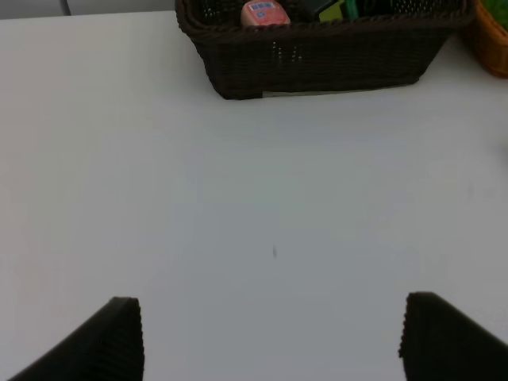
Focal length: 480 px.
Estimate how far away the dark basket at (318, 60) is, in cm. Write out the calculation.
Actual span ~ 25.6 cm
Opposite edges: (196, 50), (440, 50)
Span in pixels = 440 - 196 = 244 px
Depth = focal length * actual span / span in pixels = 480 * 25.6 / 244 = 50.4 cm
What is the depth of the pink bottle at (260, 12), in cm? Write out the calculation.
Actual span ~ 5.1 cm
Opposite edges: (241, 13), (285, 12)
Span in pixels = sqrt((285 - 241)**2 + (13 - 12)**2) = 44 px
Depth = focal length * actual span / span in pixels = 480 * 5.1 / 44 = 55.6 cm
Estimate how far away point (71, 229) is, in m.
0.45
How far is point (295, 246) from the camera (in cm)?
43.6
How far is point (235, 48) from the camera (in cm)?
48.1
